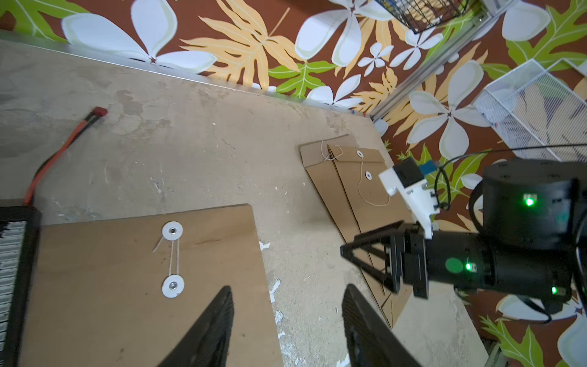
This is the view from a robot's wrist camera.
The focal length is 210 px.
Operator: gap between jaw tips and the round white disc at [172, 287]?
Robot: 0.227 m.
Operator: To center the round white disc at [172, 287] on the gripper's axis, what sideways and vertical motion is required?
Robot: Left: 0.147 m, then down: 0.135 m.
